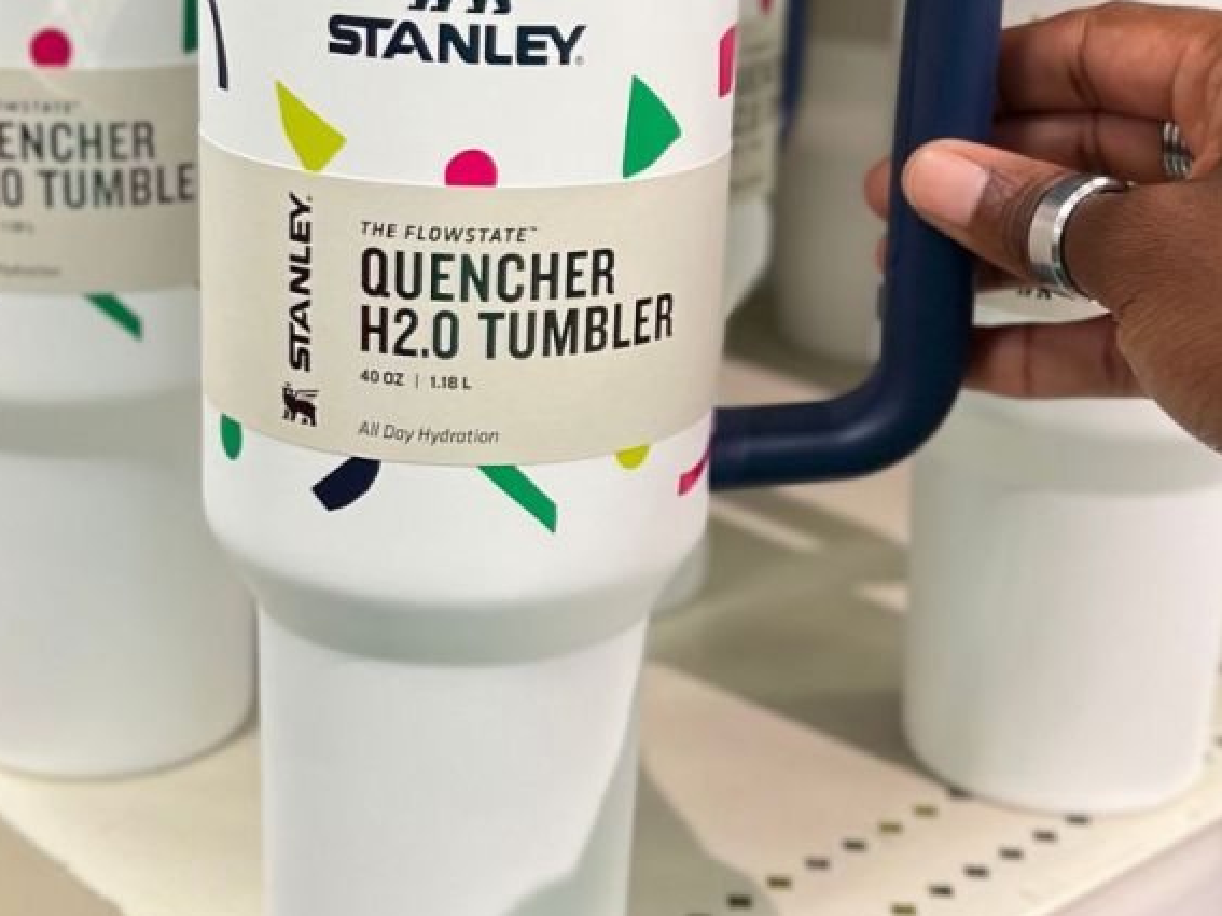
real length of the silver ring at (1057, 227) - 0.02m.
